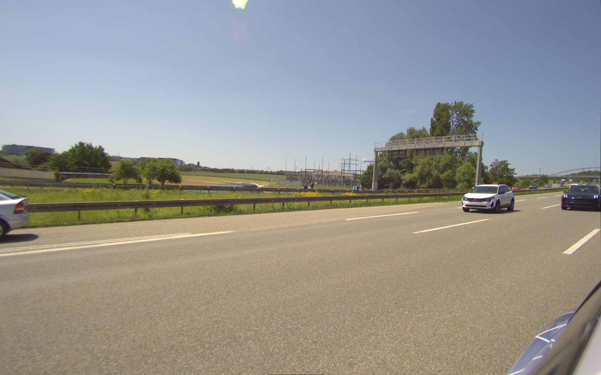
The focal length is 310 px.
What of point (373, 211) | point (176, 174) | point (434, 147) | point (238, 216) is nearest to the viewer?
point (238, 216)

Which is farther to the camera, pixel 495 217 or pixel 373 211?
pixel 373 211

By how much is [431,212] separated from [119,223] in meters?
15.5

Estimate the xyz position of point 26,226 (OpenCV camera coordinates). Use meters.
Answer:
(-7.19, 1.08, 8.28)

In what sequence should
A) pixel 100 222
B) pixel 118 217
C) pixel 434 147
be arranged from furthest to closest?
pixel 434 147
pixel 118 217
pixel 100 222

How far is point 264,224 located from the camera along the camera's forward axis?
39.0 feet

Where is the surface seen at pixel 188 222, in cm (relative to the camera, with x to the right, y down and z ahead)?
(-421, 147, 1208)

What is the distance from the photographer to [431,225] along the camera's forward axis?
11737 mm

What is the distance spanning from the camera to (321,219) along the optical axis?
1345cm

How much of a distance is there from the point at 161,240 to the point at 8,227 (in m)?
3.93

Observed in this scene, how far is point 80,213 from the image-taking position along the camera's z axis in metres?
12.2

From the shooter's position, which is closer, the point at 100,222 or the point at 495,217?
the point at 100,222

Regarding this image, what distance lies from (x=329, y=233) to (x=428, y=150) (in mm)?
44443

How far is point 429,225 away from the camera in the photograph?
1153cm

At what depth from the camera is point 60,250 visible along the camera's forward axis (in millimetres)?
7033

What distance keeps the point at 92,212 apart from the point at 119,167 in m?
60.3

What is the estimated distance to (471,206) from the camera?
18079 millimetres

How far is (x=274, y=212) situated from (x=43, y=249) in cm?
1063

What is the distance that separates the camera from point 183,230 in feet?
33.4

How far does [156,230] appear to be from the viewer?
10057 millimetres

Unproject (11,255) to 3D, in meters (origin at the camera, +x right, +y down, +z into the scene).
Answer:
(-5.98, 1.45, 6.53)

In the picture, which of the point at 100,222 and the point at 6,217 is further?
the point at 100,222

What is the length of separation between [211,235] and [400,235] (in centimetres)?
559
